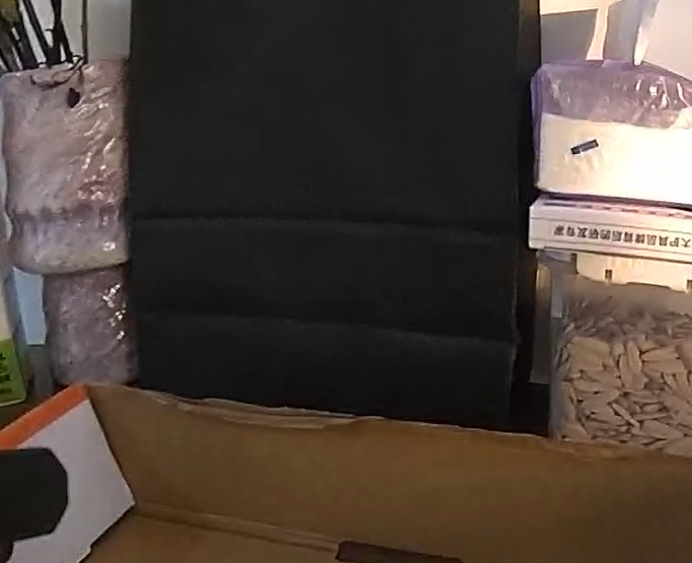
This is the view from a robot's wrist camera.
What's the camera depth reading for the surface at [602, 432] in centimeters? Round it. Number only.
42
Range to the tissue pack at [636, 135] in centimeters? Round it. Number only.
36
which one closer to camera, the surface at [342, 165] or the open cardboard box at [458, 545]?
open cardboard box at [458, 545]
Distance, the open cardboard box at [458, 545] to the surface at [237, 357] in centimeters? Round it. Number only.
23
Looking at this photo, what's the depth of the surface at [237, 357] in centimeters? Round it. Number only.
49
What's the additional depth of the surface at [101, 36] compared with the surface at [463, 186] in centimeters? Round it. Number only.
16
